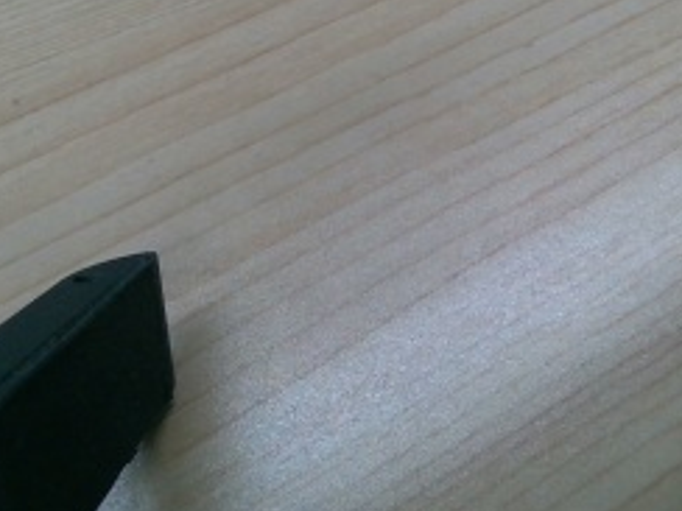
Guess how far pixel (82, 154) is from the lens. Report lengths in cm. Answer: 16.4 cm
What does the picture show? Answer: A close view of a pale wooden surface with diagonal grain and a patch of glare, with a black gripper finger reaching in at the lower left.
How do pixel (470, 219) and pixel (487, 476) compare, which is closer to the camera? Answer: pixel (487, 476)
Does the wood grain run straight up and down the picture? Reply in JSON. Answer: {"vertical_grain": false, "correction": "The grain runs diagonally, rising from left to right."}
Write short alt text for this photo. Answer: Black gripper tip over a bare, light wooden surface.
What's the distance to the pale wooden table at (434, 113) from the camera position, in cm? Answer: 15.8 cm
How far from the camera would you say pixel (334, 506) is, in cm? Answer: 12.3 cm
